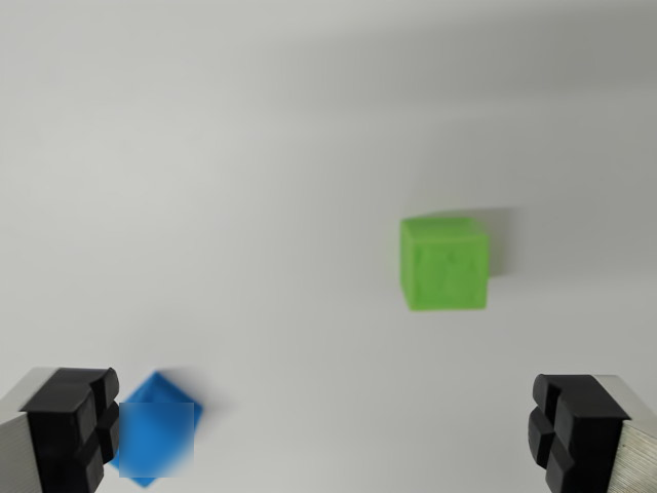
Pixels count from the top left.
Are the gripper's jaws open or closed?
The gripper's jaws are wide open.
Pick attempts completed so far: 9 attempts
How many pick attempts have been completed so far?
9 attempts
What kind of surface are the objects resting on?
They are resting on a plain, pale grey-white surface.
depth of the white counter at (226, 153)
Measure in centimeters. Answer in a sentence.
The camera sees the white counter at (226, 153) at a depth of 39cm.
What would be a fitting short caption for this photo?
Two colourful blocks below a gripper
